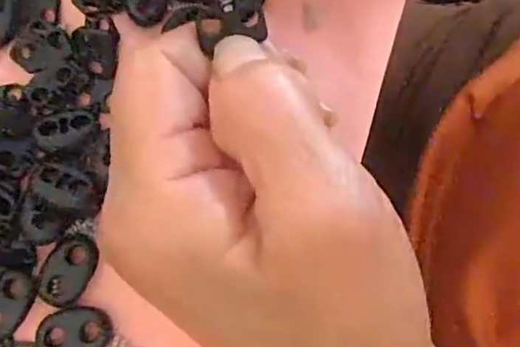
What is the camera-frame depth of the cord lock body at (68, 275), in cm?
18.4
